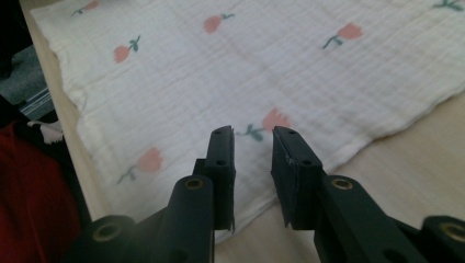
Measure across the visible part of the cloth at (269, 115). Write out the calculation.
Real span ~ 23.9 cm
Edges: (59, 115), (422, 115)
Span in pixels = 422 - 59 = 363 px
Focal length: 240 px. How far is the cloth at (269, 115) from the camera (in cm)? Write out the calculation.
Distance = focal length * real span / span in pixels = 240 * 23.9 / 363 = 15.8 cm
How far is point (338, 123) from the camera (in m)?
0.134
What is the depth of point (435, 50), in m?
0.143
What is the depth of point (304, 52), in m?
0.165
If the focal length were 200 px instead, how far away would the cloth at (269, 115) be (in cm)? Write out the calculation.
Distance = focal length * real span / span in pixels = 200 * 23.9 / 363 = 13.2 cm
